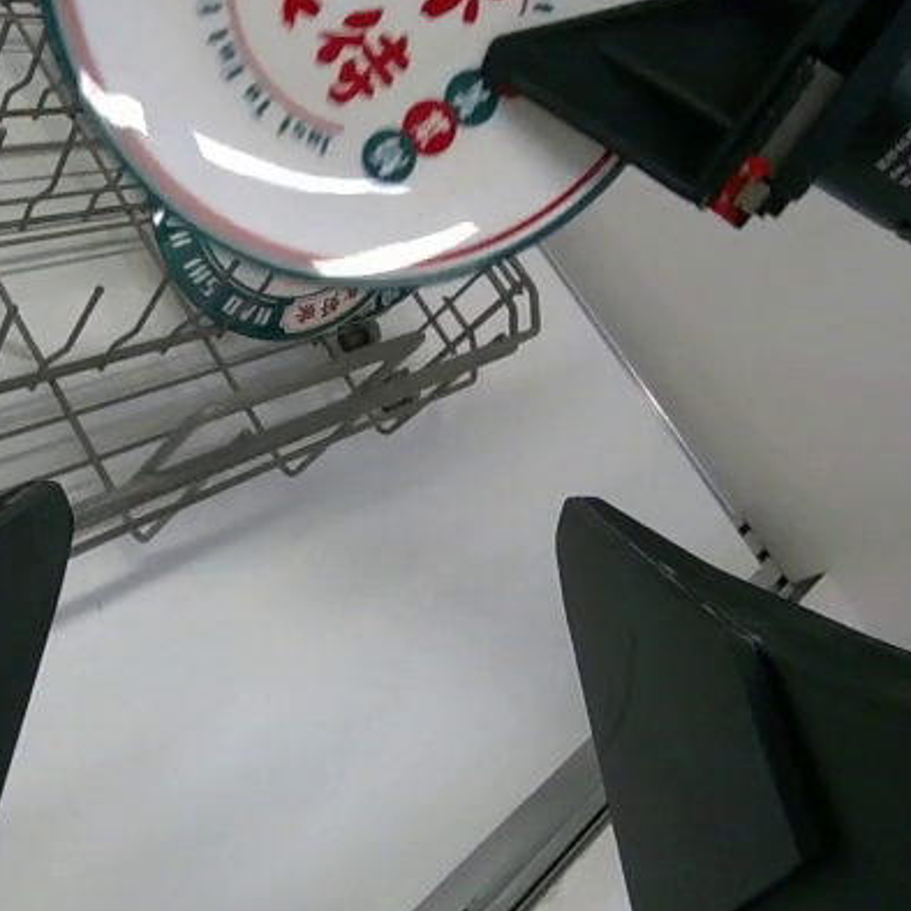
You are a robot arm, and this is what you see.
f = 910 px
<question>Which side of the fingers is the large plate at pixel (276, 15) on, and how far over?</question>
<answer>1.6 cm left</answer>
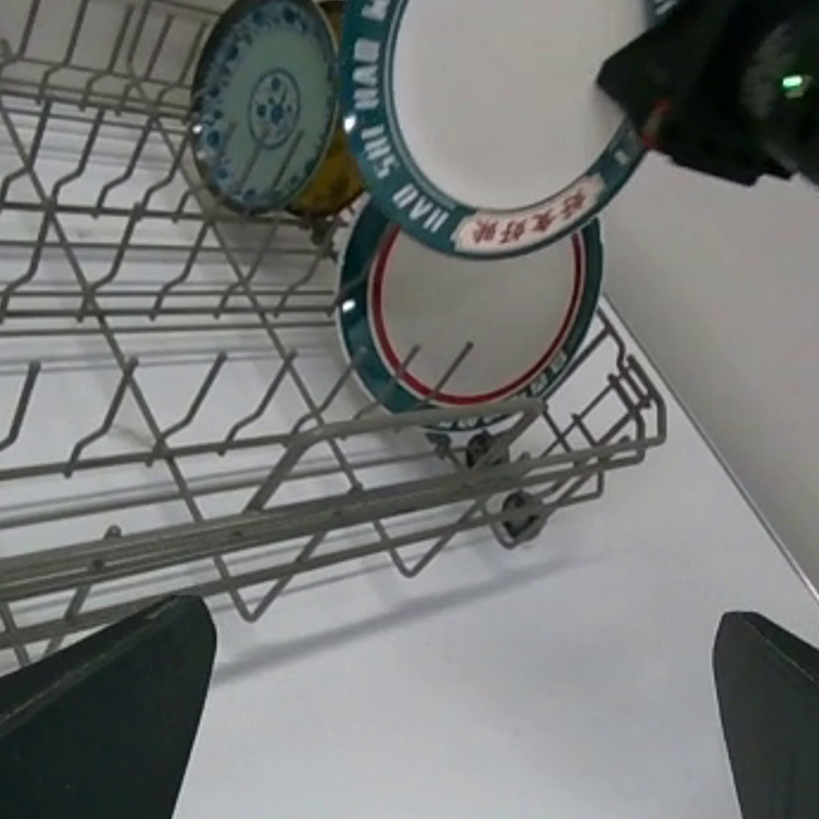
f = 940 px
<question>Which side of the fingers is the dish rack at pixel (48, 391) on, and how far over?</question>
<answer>24.5 cm left</answer>
